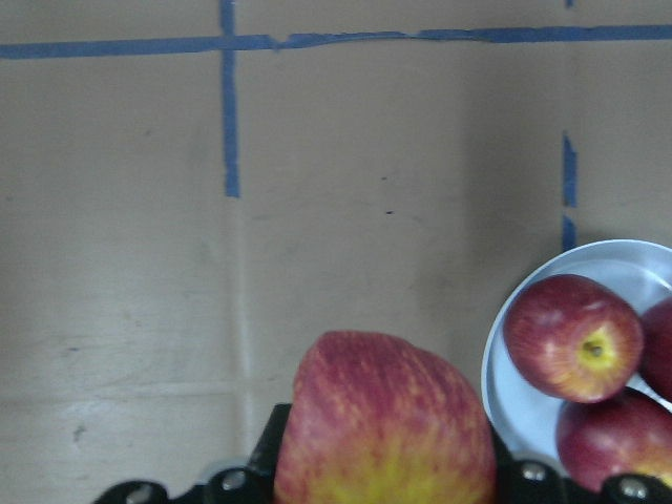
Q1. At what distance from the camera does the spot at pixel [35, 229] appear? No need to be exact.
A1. approximately 33 cm

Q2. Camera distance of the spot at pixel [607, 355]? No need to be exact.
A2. approximately 28 cm

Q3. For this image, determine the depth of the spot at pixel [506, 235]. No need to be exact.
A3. approximately 34 cm

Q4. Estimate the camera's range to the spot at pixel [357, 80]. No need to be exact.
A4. approximately 33 cm

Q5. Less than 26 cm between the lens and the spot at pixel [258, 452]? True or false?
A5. true

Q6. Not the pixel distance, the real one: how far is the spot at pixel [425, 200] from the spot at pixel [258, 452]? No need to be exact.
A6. approximately 25 cm

